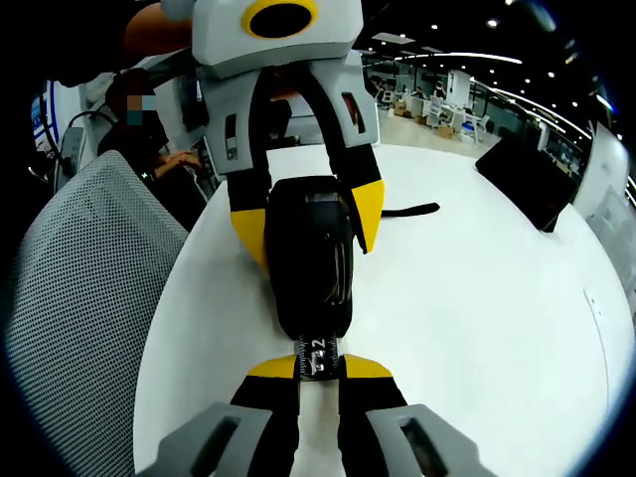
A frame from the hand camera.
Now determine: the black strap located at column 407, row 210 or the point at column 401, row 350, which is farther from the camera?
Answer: The black strap located at column 407, row 210.
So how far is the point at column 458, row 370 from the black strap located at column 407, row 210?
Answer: 18.7cm.
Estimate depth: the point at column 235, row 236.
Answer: 22.6cm.
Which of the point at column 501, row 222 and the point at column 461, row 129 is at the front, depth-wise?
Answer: The point at column 501, row 222.
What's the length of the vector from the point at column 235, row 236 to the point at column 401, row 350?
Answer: 20.3cm.
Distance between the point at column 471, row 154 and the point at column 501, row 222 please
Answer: 323.3cm.
